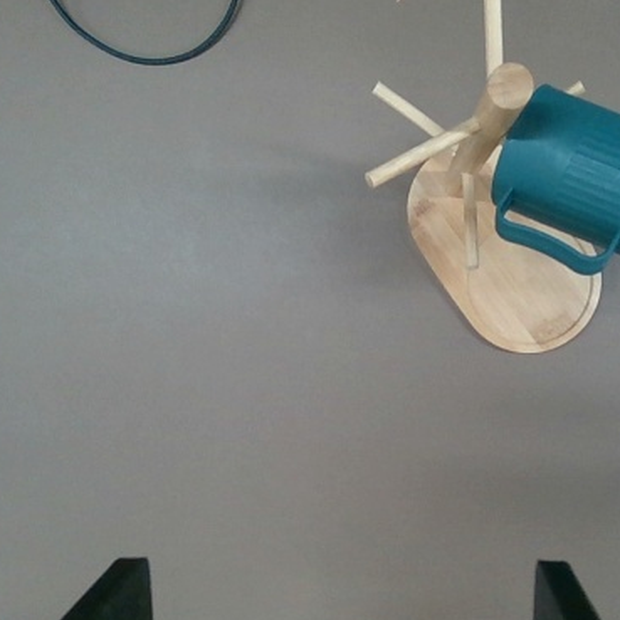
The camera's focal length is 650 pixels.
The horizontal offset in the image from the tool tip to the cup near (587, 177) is 0.127 m right.
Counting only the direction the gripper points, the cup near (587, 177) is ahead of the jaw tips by 0.224 m.
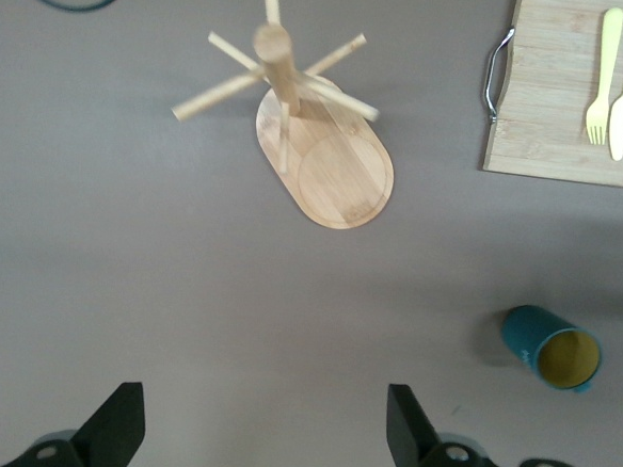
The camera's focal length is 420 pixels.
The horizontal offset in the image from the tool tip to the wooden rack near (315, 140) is 0.041 m right.
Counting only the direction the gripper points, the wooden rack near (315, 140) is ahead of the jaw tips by 0.402 m.
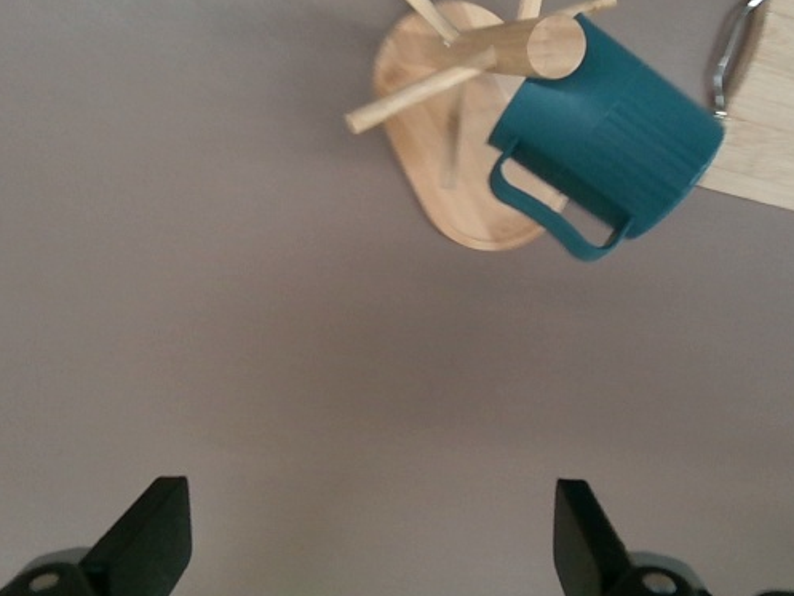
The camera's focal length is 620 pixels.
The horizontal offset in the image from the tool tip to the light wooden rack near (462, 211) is 0.055 m right.
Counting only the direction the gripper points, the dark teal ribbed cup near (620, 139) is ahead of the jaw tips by 0.139 m.
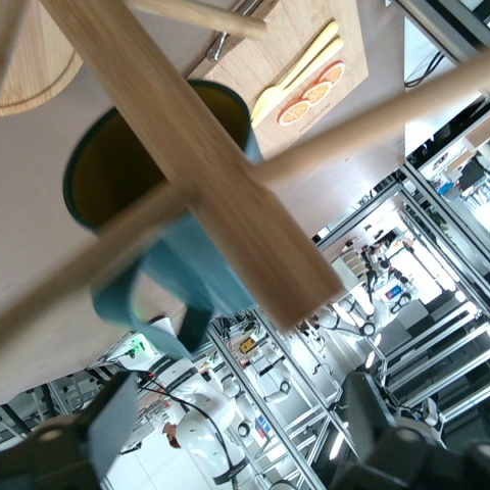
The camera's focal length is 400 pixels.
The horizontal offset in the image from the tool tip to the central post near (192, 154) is 0.012 m left.
